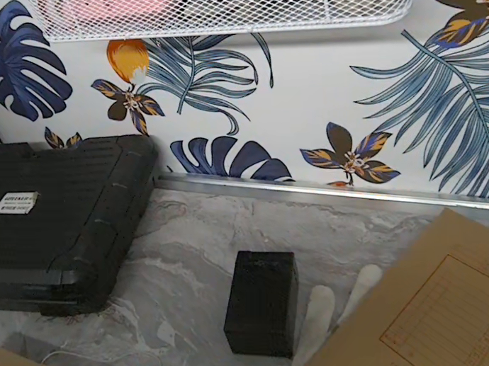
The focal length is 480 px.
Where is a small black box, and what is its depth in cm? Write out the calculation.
Position in the image: (261, 308)
Endpoints: (228, 300), (297, 305)
Size in pixels = √((297 − 228)² + (305 − 300)²) = 69 px
True size ≈ 7.7 cm
Distance = focal length × true size / size in pixels = 480 × 7.7 / 69 = 53.6 cm
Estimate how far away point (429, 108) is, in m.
0.593
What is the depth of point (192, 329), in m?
0.576
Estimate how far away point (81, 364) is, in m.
0.574
